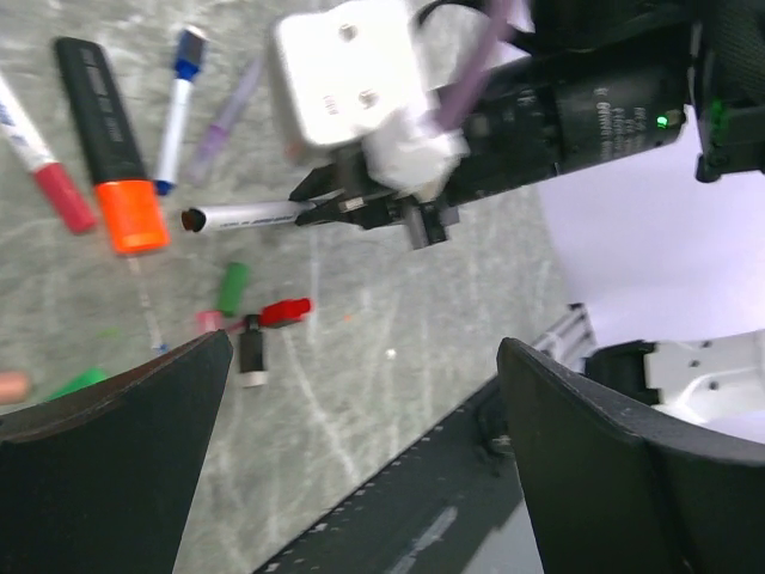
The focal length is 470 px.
How much distance separates the camera from the slim white pen at pixel (200,220)? (in centimetres) Round it.
23 centimetres.

check: width of the stubby orange plastic cap at pixel (128,202) < 1 centimetre? True or false?
False.

Compute the depth of the green end plug at pixel (237,274) in camera coordinates. (in centimetres) Round it.
27 centimetres.

